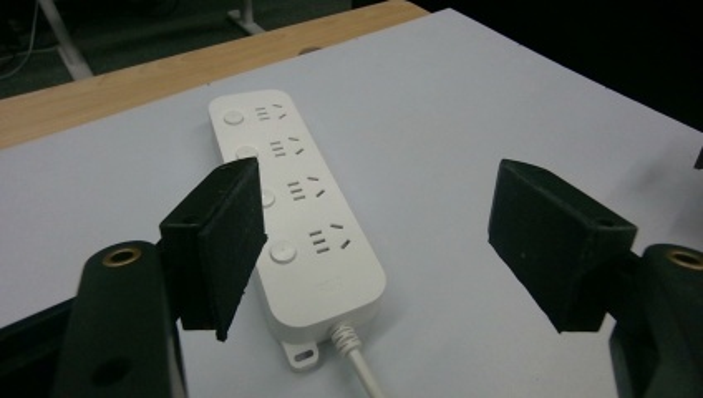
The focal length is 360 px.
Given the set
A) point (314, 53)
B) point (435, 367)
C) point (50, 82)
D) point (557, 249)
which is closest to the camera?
point (557, 249)

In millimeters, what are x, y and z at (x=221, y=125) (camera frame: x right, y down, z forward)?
(-98, -56, 271)

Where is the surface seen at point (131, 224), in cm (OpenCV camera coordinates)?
(-15.0, 1.7, 24.5)

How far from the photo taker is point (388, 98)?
1.242 feet

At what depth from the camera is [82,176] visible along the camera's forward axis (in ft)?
0.87

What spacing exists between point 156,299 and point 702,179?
0.48 meters

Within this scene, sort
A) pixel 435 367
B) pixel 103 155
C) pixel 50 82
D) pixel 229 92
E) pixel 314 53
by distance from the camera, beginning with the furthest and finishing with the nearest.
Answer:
pixel 50 82, pixel 314 53, pixel 229 92, pixel 103 155, pixel 435 367

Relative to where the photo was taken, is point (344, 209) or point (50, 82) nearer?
point (344, 209)

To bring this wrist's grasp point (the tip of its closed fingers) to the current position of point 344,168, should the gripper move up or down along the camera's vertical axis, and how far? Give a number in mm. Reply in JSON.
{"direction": "up", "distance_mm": 28}

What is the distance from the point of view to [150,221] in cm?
24.8

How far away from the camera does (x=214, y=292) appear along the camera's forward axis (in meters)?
0.07

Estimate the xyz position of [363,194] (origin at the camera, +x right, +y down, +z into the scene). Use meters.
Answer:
(0.010, -0.004, 0.289)

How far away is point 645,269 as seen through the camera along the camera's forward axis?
6.8 cm

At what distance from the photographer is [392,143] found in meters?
0.33

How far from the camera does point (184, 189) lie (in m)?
0.27

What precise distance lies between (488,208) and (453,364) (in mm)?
134

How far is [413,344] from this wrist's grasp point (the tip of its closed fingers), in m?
0.14

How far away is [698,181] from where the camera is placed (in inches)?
13.73

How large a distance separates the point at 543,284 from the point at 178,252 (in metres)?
0.08

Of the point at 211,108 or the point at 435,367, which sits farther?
the point at 211,108

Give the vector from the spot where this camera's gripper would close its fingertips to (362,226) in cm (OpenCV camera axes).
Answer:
(-0.2, 1.8, 15.7)

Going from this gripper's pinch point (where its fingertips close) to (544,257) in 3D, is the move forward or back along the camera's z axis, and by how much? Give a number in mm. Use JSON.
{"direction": "back", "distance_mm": 25}

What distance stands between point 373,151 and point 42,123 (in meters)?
0.30

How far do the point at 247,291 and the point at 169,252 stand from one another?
0.16 metres

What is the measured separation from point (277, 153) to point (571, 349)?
0.23 meters

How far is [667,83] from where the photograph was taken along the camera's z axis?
544mm

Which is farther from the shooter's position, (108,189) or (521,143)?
(521,143)
